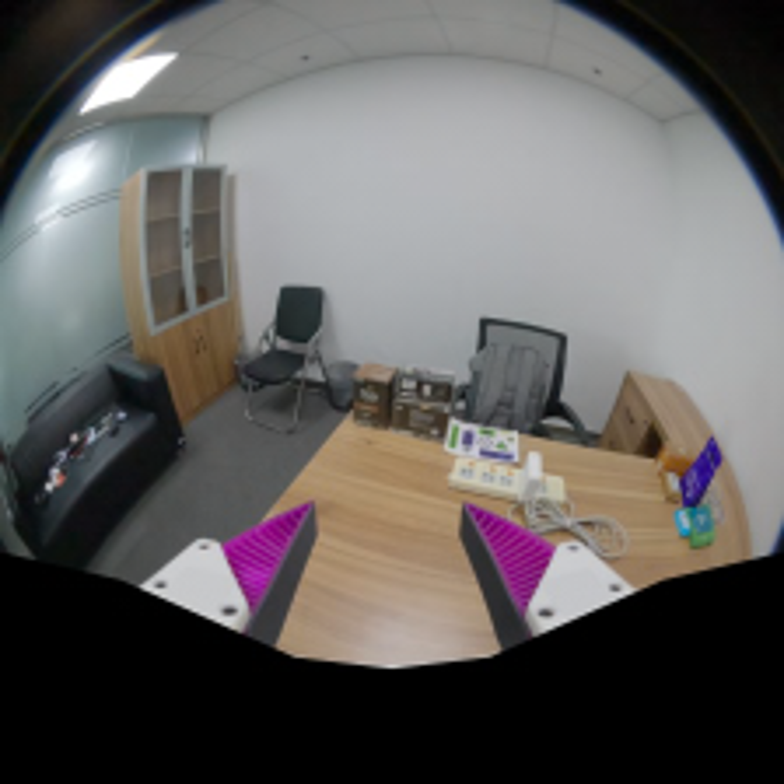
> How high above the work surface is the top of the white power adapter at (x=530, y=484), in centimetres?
It reaches 11 cm.
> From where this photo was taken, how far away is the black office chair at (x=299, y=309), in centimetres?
Looks like 195 cm.
